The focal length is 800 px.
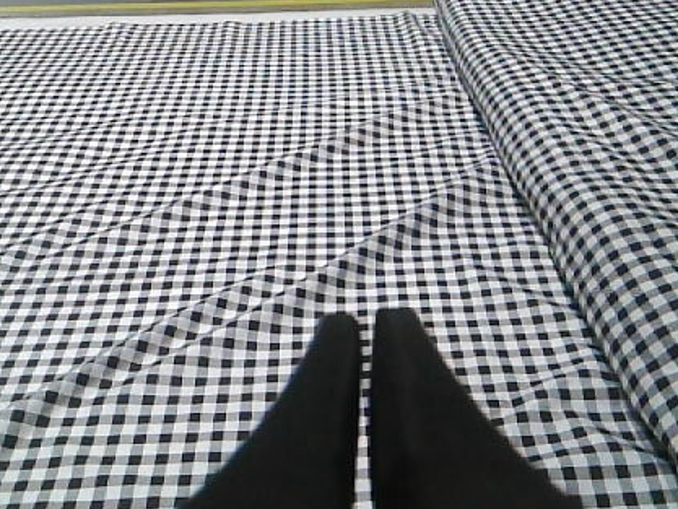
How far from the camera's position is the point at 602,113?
928 mm

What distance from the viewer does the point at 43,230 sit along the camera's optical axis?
93.2cm

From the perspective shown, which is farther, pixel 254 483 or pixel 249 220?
pixel 249 220

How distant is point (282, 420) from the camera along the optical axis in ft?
0.293

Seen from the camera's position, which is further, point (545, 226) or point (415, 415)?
point (545, 226)

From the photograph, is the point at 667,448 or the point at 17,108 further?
the point at 17,108

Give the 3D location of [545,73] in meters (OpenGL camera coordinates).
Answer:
(0.272, 0.237, -1.030)

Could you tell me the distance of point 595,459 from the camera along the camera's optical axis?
2.080ft

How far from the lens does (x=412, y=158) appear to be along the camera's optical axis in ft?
3.341

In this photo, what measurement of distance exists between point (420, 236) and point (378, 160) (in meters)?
0.175

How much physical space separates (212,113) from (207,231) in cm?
30.3

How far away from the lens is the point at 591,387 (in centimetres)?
69.3

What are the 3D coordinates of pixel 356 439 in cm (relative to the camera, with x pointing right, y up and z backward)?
(0.2, -1.9, -8.7)

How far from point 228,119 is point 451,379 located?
1076mm

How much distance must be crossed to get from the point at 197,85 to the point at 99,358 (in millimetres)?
611

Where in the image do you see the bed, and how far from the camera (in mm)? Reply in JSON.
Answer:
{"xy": [109, 168], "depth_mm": 1039}

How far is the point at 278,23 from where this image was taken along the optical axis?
143.0 centimetres

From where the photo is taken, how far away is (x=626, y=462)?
2.067 ft
